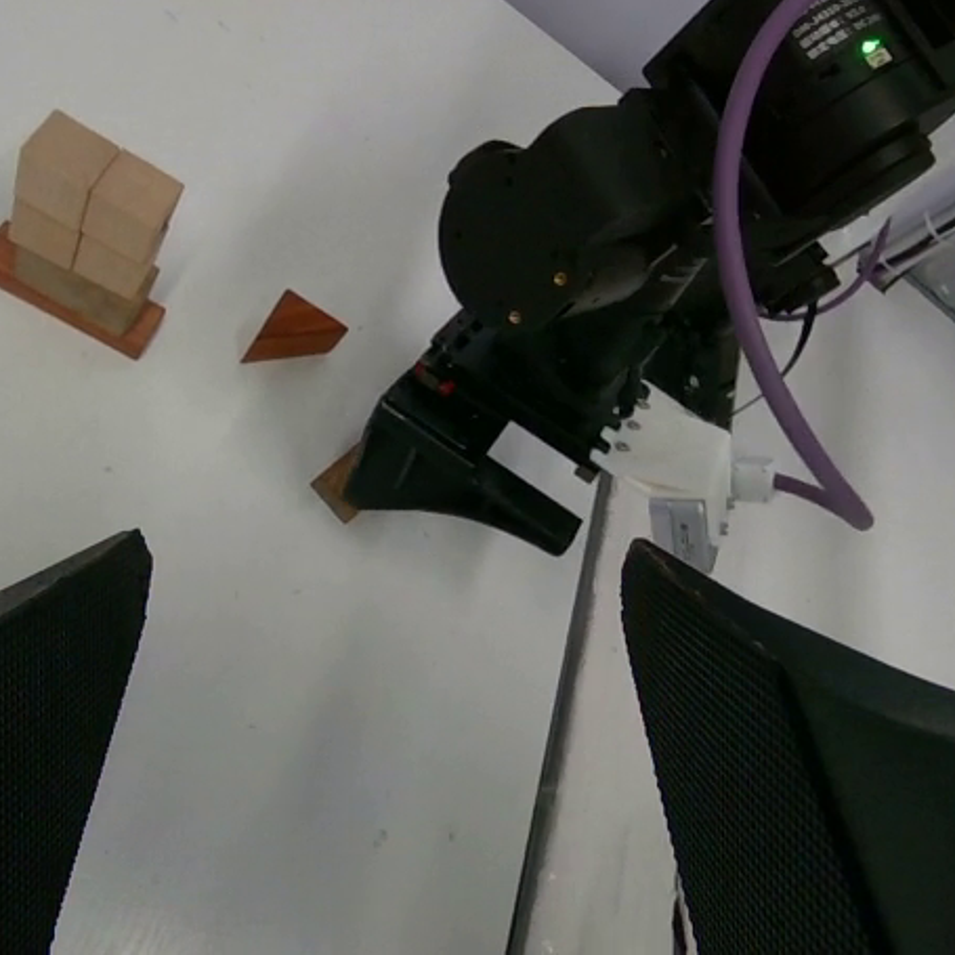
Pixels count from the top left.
Hit the tan block at (64,158) sideways toward the farthest side edge of the frame. Which way is that, left or right?
A: right B: left

A

If you had to nudge the tan block at (64,158) into the gripper's reach, which direction, right or left, in the camera frame would you nudge it?
A: left B: right

B

If the gripper needs to retreat from the wood block tower at (76,246), does it go left or right from the camera's viewpoint?
A: left B: right

B

